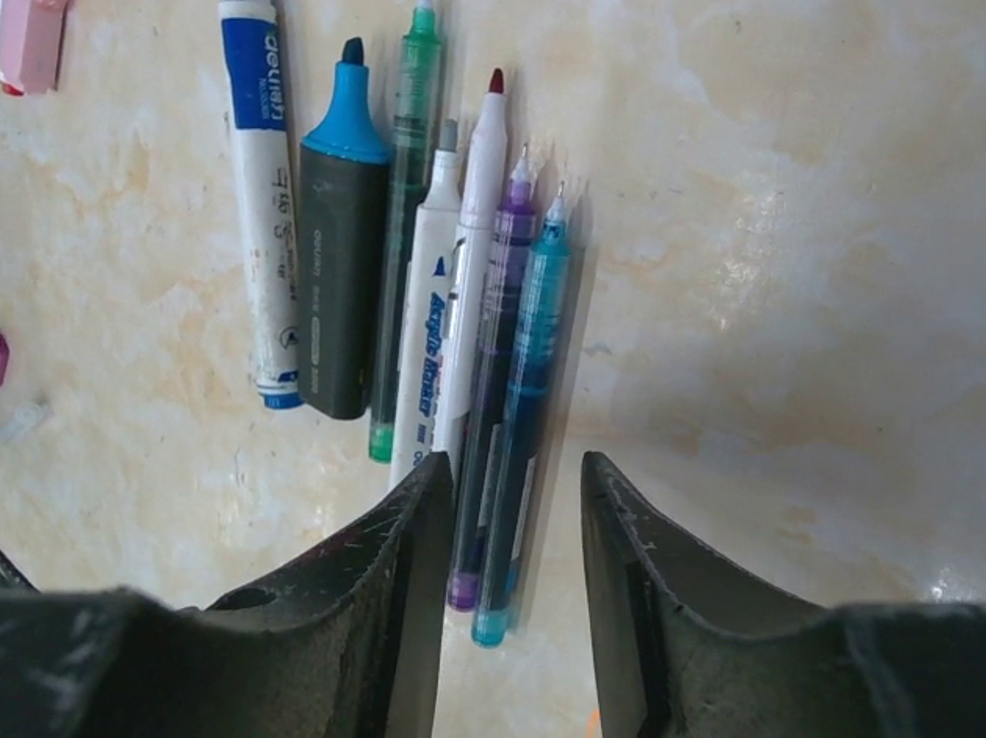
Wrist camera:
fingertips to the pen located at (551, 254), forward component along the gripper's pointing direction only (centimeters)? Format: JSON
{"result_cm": 3.4}
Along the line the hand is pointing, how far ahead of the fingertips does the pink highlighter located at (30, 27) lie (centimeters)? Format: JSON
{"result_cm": 16.8}
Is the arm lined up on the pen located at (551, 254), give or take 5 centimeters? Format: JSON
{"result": true}
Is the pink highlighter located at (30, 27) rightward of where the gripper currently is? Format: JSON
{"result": false}
